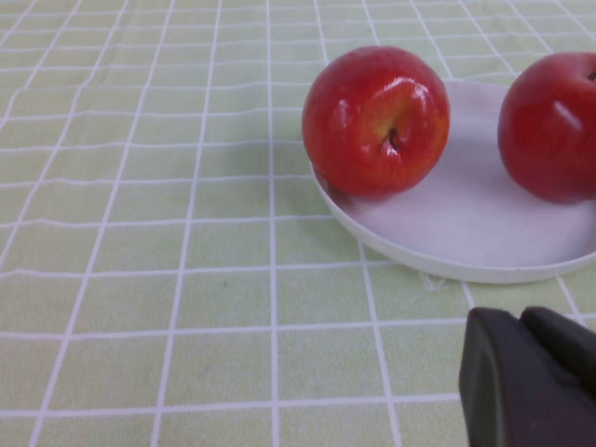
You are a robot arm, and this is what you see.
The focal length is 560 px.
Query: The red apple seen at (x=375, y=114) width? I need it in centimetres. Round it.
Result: 8 cm
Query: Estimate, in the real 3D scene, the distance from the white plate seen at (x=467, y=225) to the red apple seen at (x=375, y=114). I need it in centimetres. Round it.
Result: 8 cm
